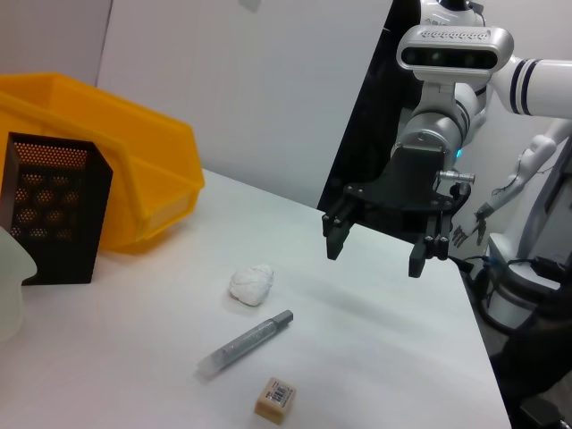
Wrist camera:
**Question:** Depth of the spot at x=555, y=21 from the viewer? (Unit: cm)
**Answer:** It's 248.6 cm away.

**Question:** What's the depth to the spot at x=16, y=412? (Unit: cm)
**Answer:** The depth is 34.0 cm.

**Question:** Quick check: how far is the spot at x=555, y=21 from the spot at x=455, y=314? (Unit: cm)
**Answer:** Around 231.7 cm.

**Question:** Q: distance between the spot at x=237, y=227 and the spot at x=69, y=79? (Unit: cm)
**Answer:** Just about 26.6 cm.

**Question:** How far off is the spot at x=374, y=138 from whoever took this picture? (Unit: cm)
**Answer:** It's roughly 203.3 cm from the lens.

